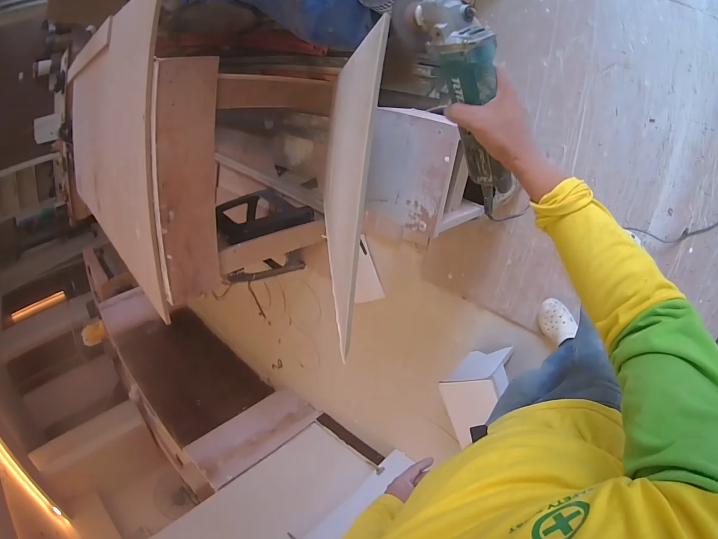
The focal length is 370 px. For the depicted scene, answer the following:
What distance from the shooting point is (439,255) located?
1399 millimetres

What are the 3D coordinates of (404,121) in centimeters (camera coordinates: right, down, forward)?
(8.2, -28.6, 67.4)

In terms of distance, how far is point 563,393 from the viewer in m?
0.464

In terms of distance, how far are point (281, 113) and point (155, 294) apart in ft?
3.444

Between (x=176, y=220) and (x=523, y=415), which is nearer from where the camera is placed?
(x=523, y=415)

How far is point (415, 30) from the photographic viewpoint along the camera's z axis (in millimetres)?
380

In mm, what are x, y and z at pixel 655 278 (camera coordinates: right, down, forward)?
(277, 2, 268)

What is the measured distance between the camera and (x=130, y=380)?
9.020ft

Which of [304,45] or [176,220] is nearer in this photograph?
[176,220]

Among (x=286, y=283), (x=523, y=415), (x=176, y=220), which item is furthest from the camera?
(x=286, y=283)

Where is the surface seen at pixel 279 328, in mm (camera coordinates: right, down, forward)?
(-521, 379, 2364)

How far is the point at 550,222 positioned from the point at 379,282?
4.269 ft

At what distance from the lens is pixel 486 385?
1098 millimetres

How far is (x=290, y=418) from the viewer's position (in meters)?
2.331

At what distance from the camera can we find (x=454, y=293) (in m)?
1.410

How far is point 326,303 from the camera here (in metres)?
1.913

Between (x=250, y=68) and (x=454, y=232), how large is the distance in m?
1.525

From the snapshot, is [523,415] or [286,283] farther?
[286,283]

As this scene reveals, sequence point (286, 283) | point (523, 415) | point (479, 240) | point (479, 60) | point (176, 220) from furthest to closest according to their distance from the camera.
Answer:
1. point (286, 283)
2. point (479, 240)
3. point (176, 220)
4. point (523, 415)
5. point (479, 60)

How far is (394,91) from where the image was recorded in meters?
1.339

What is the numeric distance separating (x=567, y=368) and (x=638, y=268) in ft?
0.947

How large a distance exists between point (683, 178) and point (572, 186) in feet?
2.714

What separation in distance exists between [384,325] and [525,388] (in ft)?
3.307
